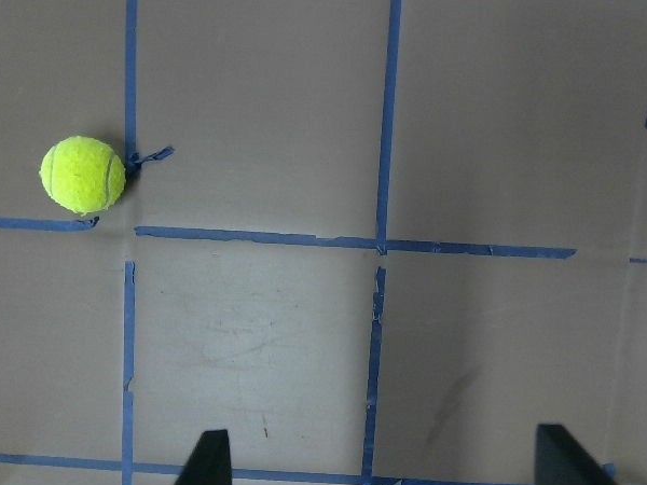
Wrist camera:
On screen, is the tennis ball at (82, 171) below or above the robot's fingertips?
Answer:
above
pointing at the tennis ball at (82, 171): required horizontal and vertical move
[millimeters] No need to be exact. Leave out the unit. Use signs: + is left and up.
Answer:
(+227, +101)
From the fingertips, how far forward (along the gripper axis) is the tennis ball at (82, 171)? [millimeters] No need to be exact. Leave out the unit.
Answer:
262
